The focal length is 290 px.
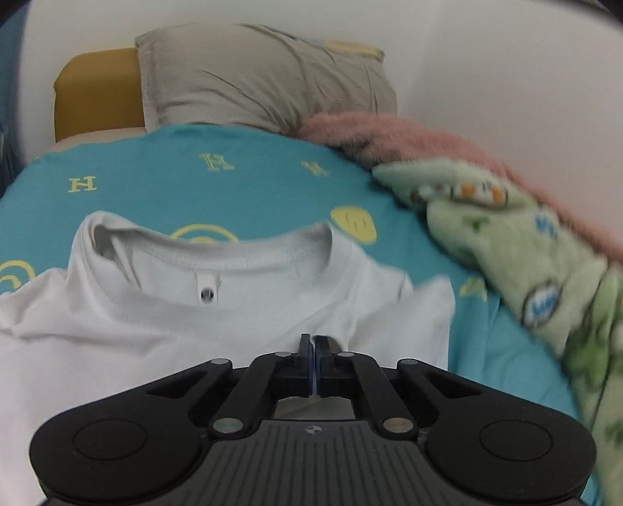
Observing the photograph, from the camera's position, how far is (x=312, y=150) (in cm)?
54.2

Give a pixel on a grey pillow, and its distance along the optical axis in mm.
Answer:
[268, 81], 487 mm

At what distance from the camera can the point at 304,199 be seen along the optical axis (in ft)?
1.284

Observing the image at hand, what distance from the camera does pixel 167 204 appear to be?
0.291 meters

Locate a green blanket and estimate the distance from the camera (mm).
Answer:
(518, 256), 299 mm

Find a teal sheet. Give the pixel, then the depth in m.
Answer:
(241, 183), 0.372 m

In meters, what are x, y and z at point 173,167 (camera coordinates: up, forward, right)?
(0.145, 0.351, -0.195)

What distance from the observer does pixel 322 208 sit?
386 mm

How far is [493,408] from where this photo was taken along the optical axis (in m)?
0.059

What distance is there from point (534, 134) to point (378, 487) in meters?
0.822

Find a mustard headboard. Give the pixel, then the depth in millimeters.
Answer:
(97, 90), 385 millimeters

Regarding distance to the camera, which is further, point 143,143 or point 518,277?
point 143,143

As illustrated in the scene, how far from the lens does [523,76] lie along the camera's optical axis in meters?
0.487

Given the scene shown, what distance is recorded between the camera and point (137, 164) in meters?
0.335

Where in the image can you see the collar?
(210, 256)

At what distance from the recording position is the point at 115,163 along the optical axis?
1.079 feet

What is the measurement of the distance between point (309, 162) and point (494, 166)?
34.0cm

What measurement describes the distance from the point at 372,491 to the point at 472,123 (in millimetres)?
919

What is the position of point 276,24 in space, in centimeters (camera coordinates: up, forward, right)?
(65.9, 56.0, -10.1)

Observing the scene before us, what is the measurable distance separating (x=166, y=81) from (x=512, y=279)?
2.093 feet

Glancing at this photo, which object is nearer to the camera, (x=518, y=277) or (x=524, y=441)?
(x=524, y=441)

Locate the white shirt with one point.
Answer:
(217, 311)
